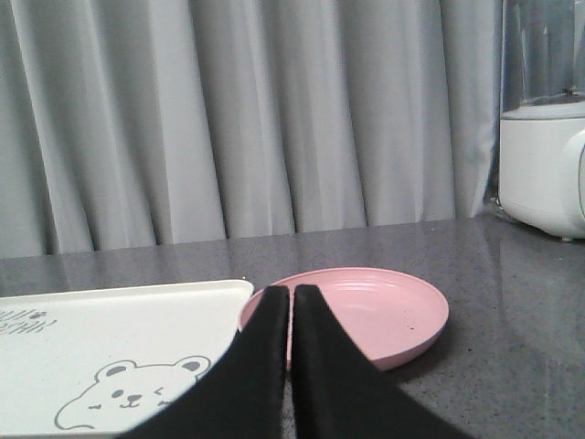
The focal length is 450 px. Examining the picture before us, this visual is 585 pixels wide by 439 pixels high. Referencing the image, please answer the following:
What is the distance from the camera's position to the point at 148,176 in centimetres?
82.9

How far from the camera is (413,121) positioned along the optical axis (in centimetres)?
77.8

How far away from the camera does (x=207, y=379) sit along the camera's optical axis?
7.4 centimetres

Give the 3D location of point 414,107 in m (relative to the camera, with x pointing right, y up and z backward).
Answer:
(0.208, 0.167, -0.770)

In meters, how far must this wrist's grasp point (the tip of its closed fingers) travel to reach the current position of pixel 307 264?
0.533

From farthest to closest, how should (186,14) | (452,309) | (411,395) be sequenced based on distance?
(186,14) → (452,309) → (411,395)

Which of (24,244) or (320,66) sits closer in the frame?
(320,66)

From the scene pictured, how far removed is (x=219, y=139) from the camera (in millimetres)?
807

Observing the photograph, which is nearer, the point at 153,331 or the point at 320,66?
the point at 153,331

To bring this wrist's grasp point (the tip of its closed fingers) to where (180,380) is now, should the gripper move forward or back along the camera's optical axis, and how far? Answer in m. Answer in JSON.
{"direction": "forward", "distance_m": 0.267}

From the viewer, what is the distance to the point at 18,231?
85.8 cm

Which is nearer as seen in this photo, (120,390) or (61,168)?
(120,390)

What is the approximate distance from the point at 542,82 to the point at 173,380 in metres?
0.678

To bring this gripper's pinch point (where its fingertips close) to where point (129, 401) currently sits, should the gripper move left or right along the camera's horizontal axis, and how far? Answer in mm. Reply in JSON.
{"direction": "left", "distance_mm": 130}

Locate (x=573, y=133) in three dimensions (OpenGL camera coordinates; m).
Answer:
(0.352, 0.091, -0.570)

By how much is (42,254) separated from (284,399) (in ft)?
2.971

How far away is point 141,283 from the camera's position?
0.644 m

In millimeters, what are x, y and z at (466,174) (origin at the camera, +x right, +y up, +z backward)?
(305, 55, -794)

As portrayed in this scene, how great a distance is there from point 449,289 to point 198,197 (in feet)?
1.542

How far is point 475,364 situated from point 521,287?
0.558ft

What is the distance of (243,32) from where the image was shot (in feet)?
2.509

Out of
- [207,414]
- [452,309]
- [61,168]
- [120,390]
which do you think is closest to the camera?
[207,414]

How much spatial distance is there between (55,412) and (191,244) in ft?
1.553

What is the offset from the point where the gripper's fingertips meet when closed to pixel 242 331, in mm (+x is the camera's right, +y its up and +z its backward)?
(-10, 5, 29)

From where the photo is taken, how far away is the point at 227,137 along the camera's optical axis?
2.654ft

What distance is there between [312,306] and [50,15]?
867 mm

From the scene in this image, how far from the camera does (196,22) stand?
0.764 meters
